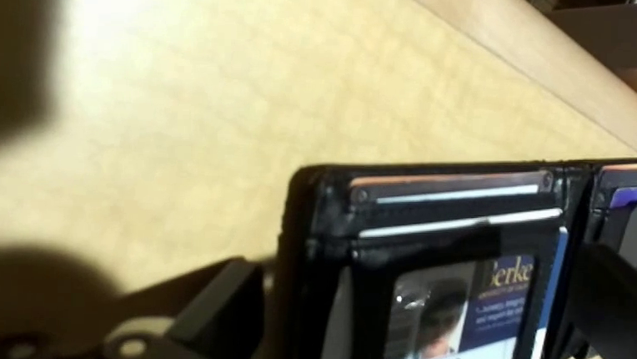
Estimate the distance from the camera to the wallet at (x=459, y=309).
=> 18.6 centimeters
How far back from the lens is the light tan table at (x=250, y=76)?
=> 13.4 centimeters
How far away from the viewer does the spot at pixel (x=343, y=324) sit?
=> 15.7 centimeters
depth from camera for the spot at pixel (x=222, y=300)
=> 12.6 centimeters
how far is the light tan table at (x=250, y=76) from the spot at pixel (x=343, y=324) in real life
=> 6.8 centimeters
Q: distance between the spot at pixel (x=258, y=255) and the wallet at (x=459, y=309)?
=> 7.1 centimeters
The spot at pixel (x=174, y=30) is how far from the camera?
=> 12.0 centimeters
